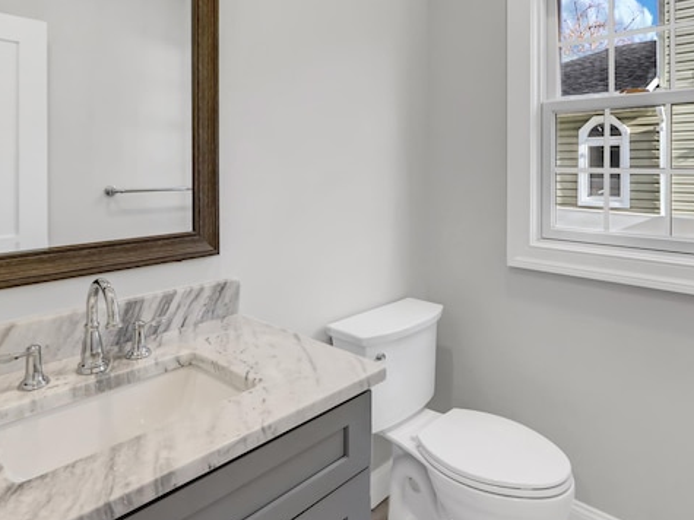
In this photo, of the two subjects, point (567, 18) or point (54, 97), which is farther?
point (567, 18)

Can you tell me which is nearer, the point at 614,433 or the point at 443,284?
the point at 614,433

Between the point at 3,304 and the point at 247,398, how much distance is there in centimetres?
56

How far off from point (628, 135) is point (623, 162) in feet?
0.30

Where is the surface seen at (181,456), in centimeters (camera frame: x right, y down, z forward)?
(-24, 29, 83)

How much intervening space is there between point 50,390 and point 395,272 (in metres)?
1.32

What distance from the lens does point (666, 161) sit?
66.0 inches

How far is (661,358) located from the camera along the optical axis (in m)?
1.67

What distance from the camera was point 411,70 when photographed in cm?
212

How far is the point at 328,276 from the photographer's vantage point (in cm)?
187

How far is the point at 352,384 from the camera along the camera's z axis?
3.56 feet

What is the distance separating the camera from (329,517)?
1.07 metres

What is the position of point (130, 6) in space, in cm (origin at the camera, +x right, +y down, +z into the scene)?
(-50, -59, 133)

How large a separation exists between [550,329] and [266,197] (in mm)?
1088

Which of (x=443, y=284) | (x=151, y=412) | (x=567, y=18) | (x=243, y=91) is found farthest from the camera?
(x=443, y=284)

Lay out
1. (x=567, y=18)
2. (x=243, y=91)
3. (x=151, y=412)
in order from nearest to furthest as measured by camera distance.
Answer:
1. (x=151, y=412)
2. (x=243, y=91)
3. (x=567, y=18)

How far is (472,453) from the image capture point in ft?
5.17

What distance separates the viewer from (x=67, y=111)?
4.06ft

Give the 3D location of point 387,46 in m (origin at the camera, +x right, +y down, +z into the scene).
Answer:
(0.15, -0.78, 2.01)

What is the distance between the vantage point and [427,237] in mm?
2276

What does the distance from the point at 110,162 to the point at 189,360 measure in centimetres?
49

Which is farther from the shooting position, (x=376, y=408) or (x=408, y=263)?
(x=408, y=263)

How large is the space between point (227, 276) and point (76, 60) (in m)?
0.63
